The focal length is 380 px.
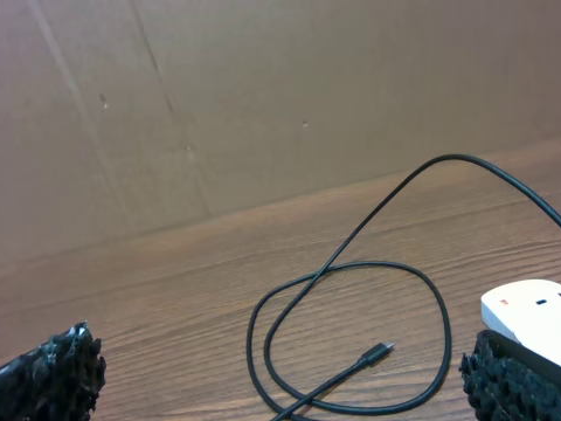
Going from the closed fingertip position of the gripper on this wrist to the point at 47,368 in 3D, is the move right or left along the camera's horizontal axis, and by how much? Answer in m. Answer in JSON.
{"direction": "left", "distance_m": 0.048}

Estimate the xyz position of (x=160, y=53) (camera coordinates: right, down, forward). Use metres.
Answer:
(-0.175, -0.231, 0.557)

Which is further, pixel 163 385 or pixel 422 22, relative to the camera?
pixel 422 22

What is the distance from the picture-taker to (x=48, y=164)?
63.5 centimetres

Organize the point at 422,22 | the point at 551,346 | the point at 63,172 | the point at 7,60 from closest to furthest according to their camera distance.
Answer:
the point at 551,346 → the point at 422,22 → the point at 7,60 → the point at 63,172

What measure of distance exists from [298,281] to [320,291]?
0.114ft

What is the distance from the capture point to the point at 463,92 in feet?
1.852

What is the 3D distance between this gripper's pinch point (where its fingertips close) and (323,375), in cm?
23.8

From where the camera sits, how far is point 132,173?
0.636 meters

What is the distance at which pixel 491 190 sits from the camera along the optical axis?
19.03 inches

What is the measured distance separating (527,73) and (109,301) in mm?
680

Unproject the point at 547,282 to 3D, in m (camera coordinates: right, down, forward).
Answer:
(0.214, 0.057, 0.295)

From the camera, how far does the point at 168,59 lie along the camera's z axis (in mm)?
560

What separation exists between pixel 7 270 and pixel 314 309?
62.8cm

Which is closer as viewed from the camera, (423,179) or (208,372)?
(208,372)

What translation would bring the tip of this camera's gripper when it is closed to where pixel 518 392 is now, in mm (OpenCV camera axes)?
(46, 3, -19)

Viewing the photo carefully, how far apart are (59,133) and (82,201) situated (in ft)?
0.388

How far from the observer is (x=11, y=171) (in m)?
0.641

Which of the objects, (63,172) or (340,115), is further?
(63,172)

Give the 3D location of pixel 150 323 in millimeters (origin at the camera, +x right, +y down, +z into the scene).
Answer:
(-150, 130, 440)

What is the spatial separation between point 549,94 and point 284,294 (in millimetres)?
507

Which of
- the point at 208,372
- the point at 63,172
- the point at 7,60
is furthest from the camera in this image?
the point at 63,172

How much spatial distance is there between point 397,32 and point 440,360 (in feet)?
1.464

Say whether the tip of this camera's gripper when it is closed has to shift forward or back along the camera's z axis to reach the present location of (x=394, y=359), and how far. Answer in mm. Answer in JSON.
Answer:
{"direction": "forward", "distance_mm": 207}

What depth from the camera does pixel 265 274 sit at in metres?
0.459

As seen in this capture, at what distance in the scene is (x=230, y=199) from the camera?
65.0cm

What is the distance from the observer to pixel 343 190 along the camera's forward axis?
1.995ft
